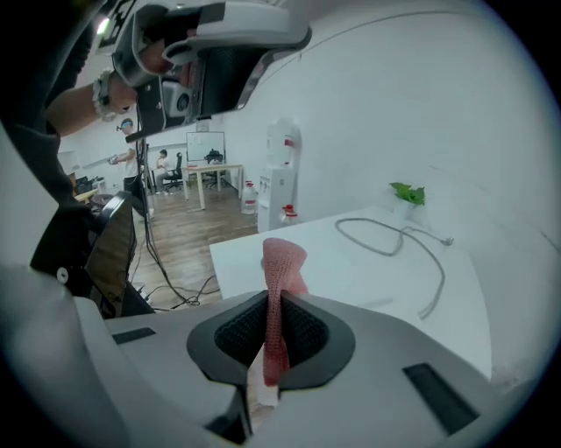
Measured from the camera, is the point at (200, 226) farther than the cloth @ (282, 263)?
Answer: yes
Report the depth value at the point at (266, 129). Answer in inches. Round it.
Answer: 67 inches
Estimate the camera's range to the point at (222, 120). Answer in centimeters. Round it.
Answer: 398 centimeters
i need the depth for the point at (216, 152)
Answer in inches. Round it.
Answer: 158 inches
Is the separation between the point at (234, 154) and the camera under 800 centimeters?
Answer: yes
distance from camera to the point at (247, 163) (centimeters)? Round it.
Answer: 253 centimeters
